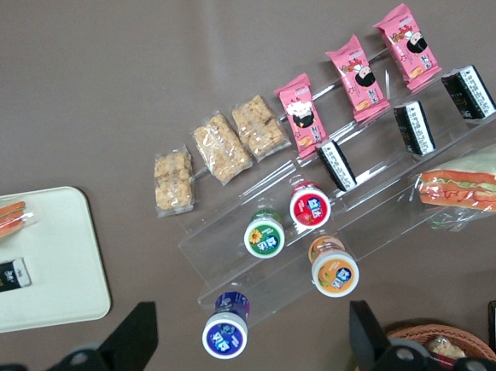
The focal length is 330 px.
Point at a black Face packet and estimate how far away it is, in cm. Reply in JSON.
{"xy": [14, 275], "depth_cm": 61.0}
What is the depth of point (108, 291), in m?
0.644
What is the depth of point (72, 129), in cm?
59.8
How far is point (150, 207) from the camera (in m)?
0.618
